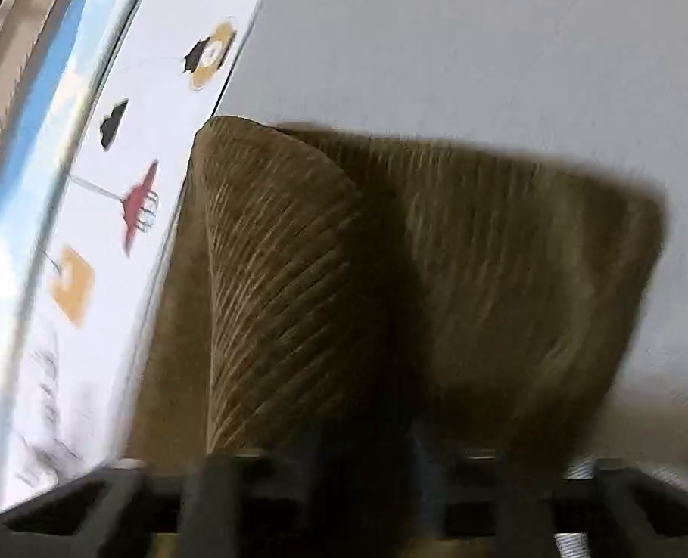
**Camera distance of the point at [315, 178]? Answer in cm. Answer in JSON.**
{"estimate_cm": 18.5}

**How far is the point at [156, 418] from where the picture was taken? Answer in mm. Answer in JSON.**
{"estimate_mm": 250}

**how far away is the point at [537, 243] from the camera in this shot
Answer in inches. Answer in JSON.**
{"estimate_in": 6.3}

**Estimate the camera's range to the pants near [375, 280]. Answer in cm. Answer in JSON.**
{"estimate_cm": 17.5}

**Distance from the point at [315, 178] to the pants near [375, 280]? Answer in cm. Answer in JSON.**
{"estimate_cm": 4.0}

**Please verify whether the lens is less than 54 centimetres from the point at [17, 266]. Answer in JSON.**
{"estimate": false}

